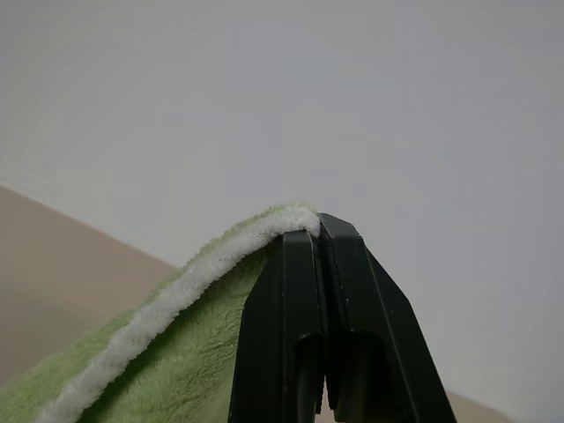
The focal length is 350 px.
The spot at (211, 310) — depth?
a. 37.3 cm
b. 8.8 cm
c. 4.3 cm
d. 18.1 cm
b.
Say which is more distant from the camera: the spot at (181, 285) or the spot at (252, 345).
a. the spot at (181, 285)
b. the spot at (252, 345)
a.
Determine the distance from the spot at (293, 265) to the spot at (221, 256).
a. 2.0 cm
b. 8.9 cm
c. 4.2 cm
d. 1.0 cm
a.
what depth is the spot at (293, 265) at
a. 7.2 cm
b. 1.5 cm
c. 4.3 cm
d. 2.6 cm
a.
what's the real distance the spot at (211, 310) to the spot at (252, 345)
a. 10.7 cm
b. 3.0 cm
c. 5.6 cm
b.
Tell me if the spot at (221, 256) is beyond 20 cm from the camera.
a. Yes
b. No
b.
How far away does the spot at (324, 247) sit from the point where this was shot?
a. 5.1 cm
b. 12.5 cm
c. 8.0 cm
c.
